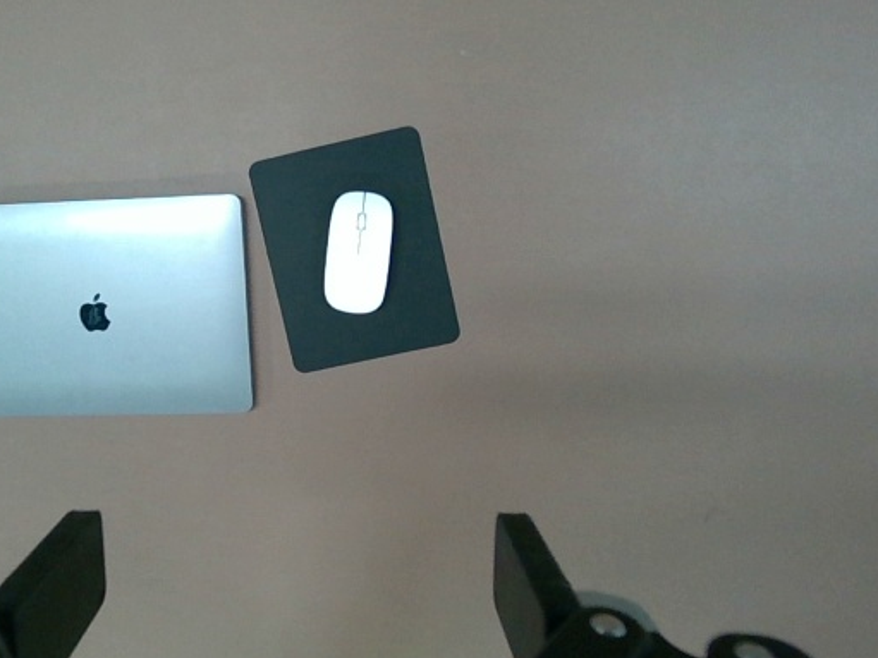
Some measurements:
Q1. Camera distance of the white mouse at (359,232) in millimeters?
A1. approximately 612 mm

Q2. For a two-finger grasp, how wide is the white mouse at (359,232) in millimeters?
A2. approximately 57 mm

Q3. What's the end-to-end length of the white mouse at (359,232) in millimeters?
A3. approximately 113 mm

